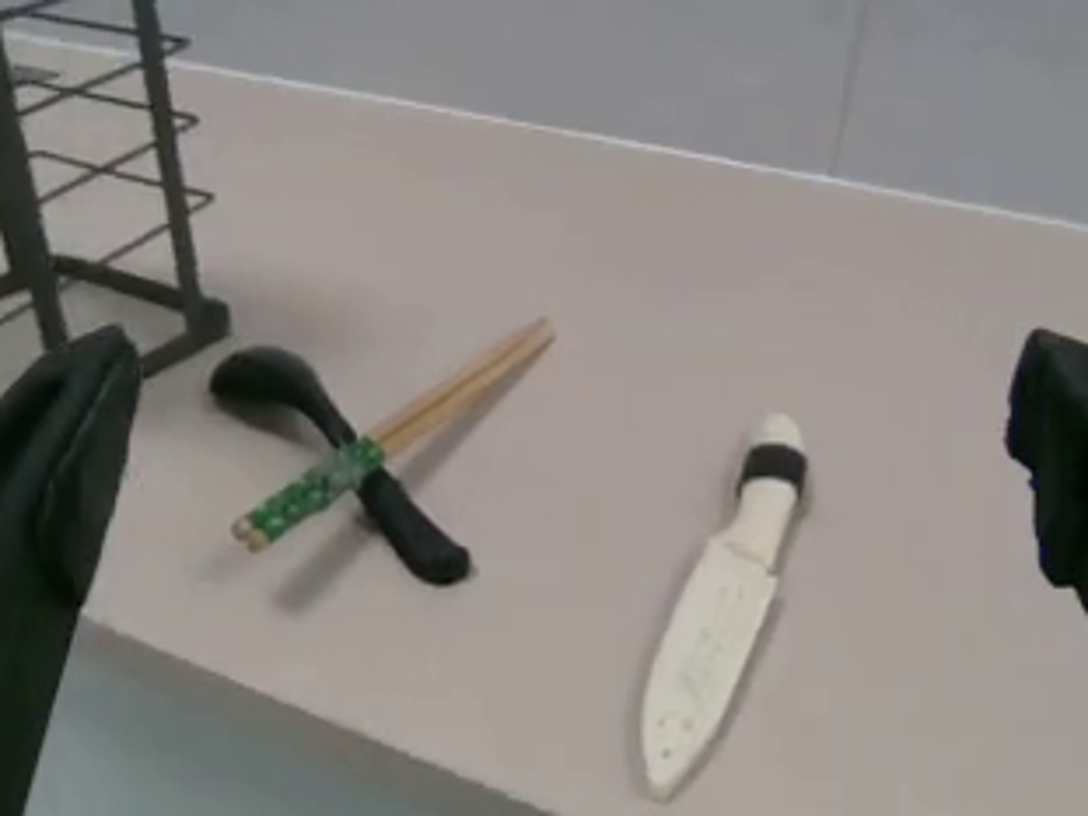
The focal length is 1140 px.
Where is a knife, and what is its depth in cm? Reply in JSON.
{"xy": [697, 670], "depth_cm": 33.7}
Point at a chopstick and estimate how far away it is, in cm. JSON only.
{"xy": [334, 478], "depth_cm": 37.8}
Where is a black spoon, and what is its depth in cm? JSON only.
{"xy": [264, 376], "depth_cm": 45.1}
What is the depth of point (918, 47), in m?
0.75
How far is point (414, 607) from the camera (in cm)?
36.4
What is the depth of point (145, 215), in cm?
64.7
